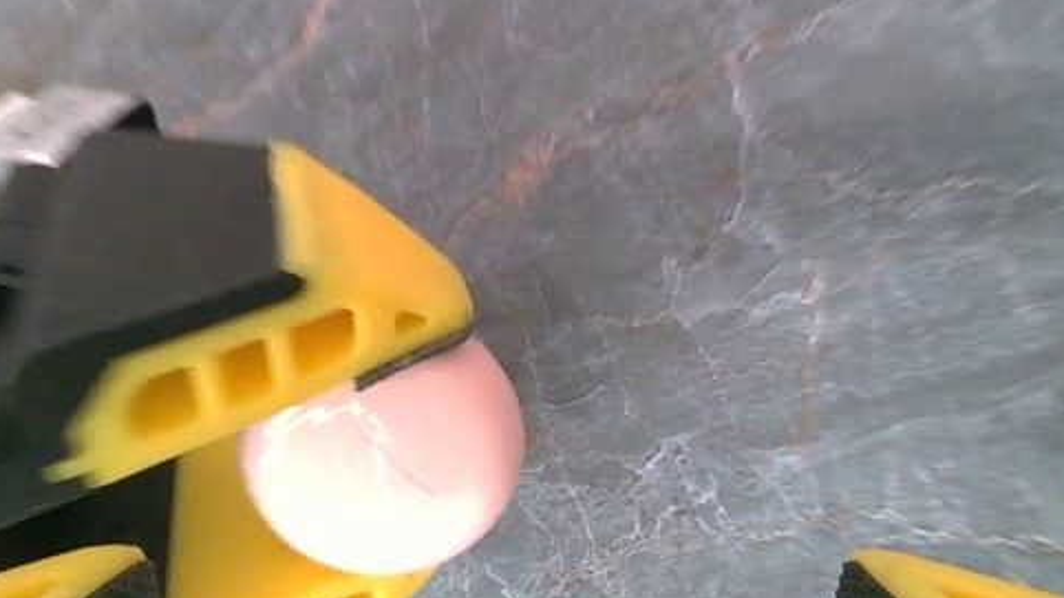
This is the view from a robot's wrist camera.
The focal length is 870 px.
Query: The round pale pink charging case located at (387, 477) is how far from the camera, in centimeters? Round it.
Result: about 14 cm
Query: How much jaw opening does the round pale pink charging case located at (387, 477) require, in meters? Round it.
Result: about 0.05 m
